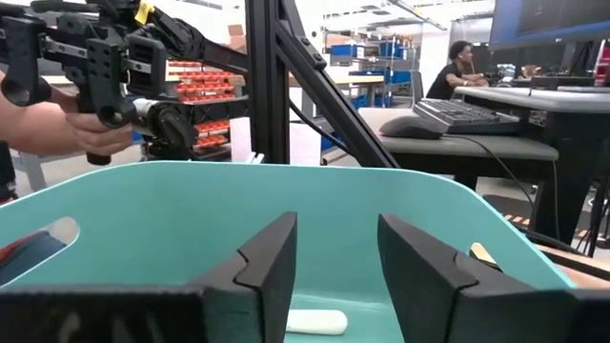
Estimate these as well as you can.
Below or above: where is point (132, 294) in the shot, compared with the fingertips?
Point (132, 294) appears below the fingertips in the shot.
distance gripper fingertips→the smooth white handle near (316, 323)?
5.9 in in a straight line.
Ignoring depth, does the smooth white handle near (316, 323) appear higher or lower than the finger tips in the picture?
In the picture, the smooth white handle near (316, 323) appears lower than the finger tips.
